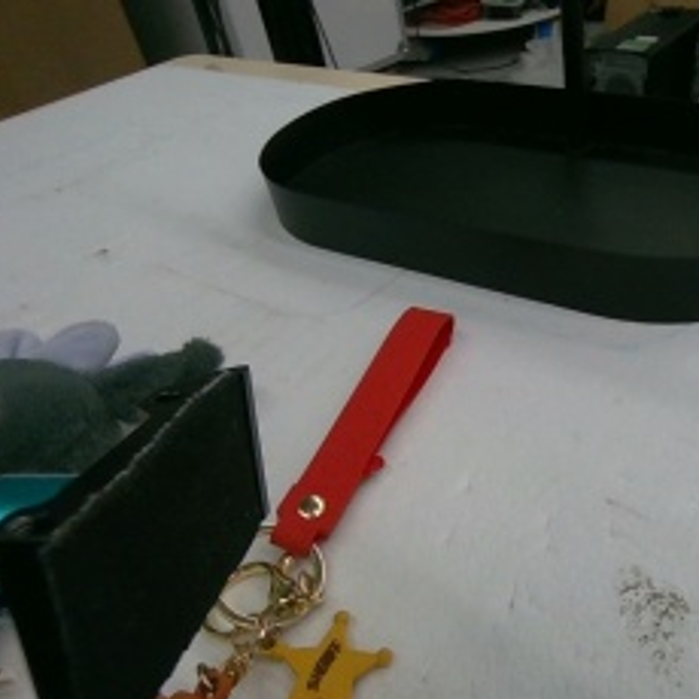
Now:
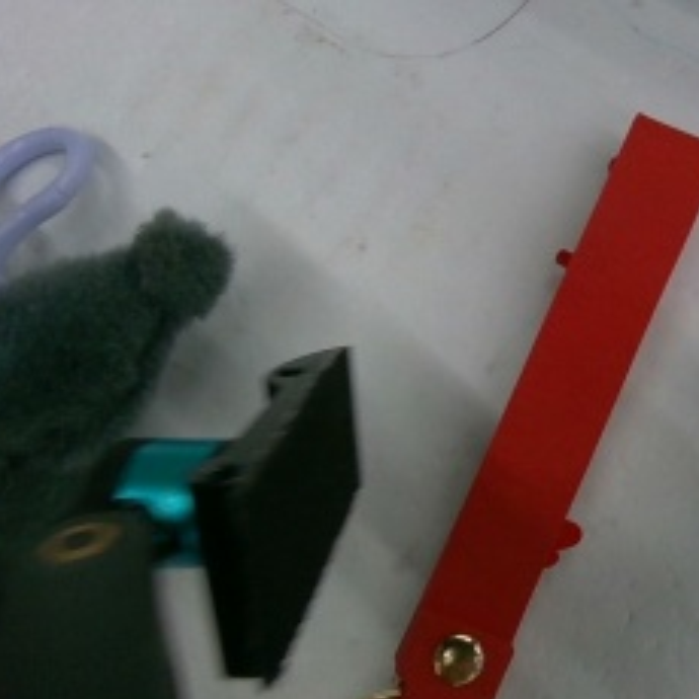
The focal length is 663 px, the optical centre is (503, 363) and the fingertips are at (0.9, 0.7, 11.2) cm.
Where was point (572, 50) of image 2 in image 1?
[396, 304]
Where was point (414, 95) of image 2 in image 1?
[319, 327]
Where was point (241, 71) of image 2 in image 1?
[237, 326]
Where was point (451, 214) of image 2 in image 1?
[332, 363]
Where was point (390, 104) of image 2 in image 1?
[307, 331]
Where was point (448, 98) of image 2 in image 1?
[335, 326]
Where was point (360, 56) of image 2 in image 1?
[295, 317]
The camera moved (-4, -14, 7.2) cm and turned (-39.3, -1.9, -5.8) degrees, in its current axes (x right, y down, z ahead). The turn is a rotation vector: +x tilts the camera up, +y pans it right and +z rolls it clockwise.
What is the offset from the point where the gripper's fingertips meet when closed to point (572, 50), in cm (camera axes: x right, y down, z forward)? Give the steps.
Match in image 1: (396, 304)
Lens distortion: small
Corrected for the turn = (396, 304) rotated by (39.3, 1.9, 5.8) degrees = (420, -299)
Shift in y = -299 - 50 = -349 px
Pixels from centre = -299 - 363 = -662 px
Depth = (focal length * move down - pixels from centre * move ahead) / shift = (663 * (-14) - (-662) * 7.2) / (-349) = (-9282 - (-4766.4)) / (-349) = -4515.6 / (-349) = 12.9 cm
Right of the camera = (x - centre x) * depth / focal length = (572 - 503) * 12.9 / 663 = 1.3 cm
Down from the camera = (y - centre y) * depth / focal length = (50 - 363) * 12.9 / 663 = -6.1 cm
From the fingertips = (right, down, depth) - fingertips = (1.3, -6.1, 12.9) - (0.9, 0.7, 11.2) = (0.4, -6.8, 1.7) cm
Would the fingertips close on that exact spot? no
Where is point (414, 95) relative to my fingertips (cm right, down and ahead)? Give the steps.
Match in image 1: (319, 327)
Lens distortion: small
Corrected for the turn = (319, 327) rotated by (39.3, 1.9, 5.8) degrees = (317, -267)
Shift in y = -267 - 95 = -362 px
Pixels from centre = -267 - 363 = -630 px
Depth = (focal length * move down - pixels from centre * move ahead) / shift = (663 * (-14) - (-630) * 7.2) / (-362) = (-9282 - (-4536)) / (-362) = -4746 / (-362) = 13.1 cm
Right of the camera = (x - centre x) * depth / focal length = (414 - 503) * 13.1 / 663 = -1.8 cm
Down from the camera = (y - centre y) * depth / focal length = (95 - 363) * 13.1 / 663 = -5.3 cm
From the fingertips = (right, down, depth) - fingertips = (-1.8, -5.3, 13.1) - (0.9, 0.7, 11.2) = (-2.7, -6.0, 1.9) cm
Would the fingertips close on that exact spot? no
